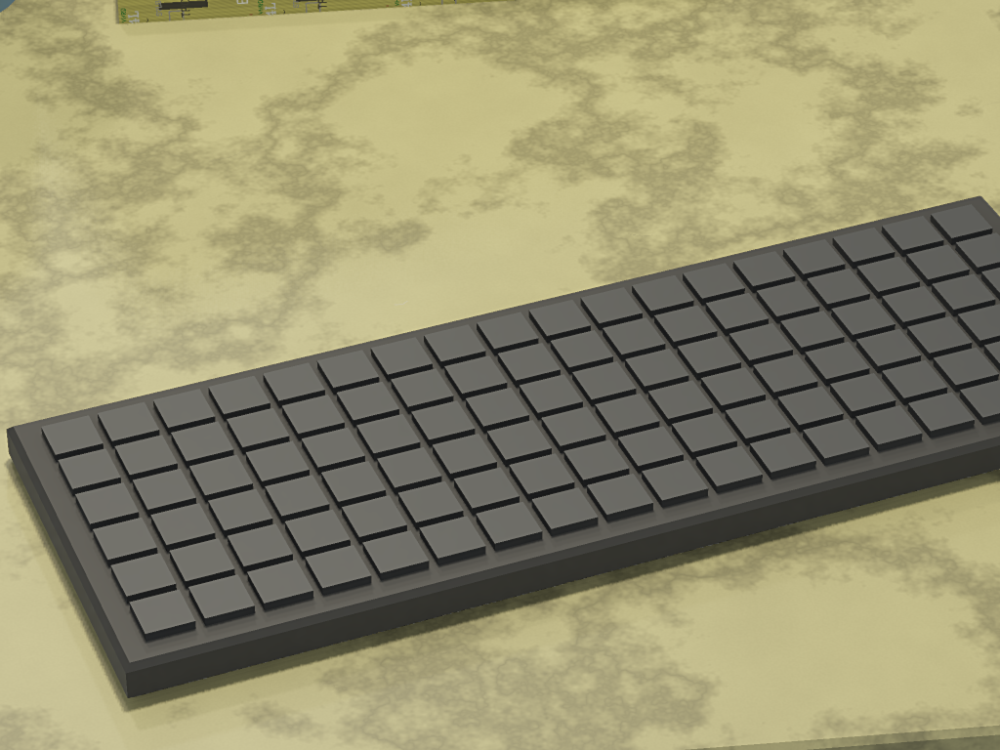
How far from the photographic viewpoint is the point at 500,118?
1.399m

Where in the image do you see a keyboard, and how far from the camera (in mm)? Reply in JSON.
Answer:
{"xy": [523, 445], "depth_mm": 1212}

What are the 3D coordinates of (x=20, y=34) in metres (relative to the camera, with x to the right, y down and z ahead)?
(-0.185, -0.131, 1.447)

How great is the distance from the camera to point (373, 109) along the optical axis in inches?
55.26

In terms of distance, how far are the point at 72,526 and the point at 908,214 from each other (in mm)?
327

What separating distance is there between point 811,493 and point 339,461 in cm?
15.1

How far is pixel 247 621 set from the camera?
114.8 centimetres

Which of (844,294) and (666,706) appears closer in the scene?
(666,706)

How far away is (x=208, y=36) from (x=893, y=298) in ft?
1.034

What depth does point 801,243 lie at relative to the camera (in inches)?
51.51

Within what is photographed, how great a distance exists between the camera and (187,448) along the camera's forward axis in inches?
47.71

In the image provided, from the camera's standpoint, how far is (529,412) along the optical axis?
4.040ft

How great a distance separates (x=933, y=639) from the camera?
3.811 feet

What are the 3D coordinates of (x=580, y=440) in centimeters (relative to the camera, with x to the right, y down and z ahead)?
(2.6, 2.1, 121.4)

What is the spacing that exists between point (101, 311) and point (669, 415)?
8.29 inches

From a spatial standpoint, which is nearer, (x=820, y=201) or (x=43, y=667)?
(x=43, y=667)

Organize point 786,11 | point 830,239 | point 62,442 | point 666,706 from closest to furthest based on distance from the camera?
1. point 666,706
2. point 62,442
3. point 830,239
4. point 786,11

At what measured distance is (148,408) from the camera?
1.234 metres
